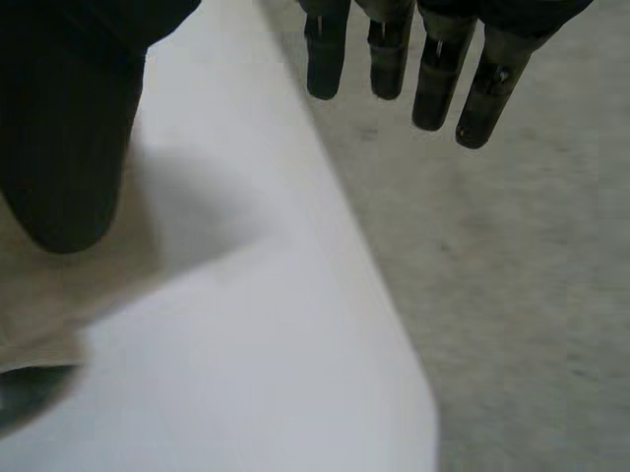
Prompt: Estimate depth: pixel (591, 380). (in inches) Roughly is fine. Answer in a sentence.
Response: The distance between the lens and pixel (591, 380) is 21 in.

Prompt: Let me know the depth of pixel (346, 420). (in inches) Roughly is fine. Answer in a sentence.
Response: The distance between the lens and pixel (346, 420) is 13 in.

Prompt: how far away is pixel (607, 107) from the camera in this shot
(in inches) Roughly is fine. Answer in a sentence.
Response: Along the camera's viewing axis, pixel (607, 107) is 18 in out.

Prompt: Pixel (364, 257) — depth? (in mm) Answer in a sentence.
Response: In this image, the depth of pixel (364, 257) is roughly 554 mm.

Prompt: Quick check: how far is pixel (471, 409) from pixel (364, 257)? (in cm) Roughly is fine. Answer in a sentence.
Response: The direct distance between pixel (471, 409) and pixel (364, 257) works out to 30 cm.

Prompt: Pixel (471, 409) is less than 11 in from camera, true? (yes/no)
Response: no

